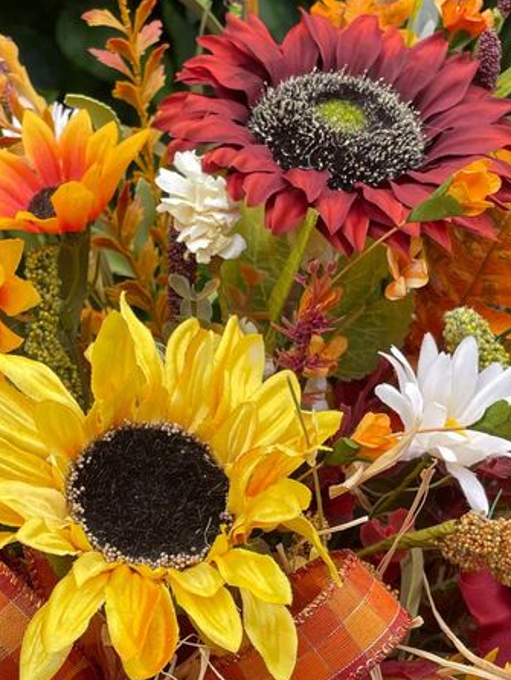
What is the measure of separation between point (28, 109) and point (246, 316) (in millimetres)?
131

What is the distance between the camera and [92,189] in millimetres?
480

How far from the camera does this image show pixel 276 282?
1.75 feet

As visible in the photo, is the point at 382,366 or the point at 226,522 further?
the point at 382,366

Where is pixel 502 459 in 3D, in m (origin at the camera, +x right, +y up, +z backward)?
(0.10, -0.05, -0.50)

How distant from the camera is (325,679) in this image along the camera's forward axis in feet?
1.48

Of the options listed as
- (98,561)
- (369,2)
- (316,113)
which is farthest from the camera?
(369,2)

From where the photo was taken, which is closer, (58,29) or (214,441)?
(214,441)

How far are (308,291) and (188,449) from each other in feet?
0.24

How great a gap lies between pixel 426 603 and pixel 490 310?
132 mm

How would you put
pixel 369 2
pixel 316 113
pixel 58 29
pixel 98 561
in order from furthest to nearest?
pixel 58 29 > pixel 369 2 > pixel 316 113 > pixel 98 561

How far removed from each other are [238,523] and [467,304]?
186 millimetres

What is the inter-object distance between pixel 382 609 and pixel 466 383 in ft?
0.28

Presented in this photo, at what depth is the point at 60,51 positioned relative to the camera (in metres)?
1.12

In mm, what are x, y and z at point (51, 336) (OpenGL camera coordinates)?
(-80, 1, -493)

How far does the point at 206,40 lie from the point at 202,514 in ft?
0.63

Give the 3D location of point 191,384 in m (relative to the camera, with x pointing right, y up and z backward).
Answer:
(-0.02, -0.02, -0.44)

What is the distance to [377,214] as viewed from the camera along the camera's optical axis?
447mm

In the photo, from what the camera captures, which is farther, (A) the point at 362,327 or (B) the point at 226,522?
(A) the point at 362,327

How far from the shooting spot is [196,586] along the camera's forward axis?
1.28 ft

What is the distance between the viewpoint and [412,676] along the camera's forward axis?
1.59ft

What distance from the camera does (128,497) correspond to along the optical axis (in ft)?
1.40

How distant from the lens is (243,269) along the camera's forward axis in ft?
1.78
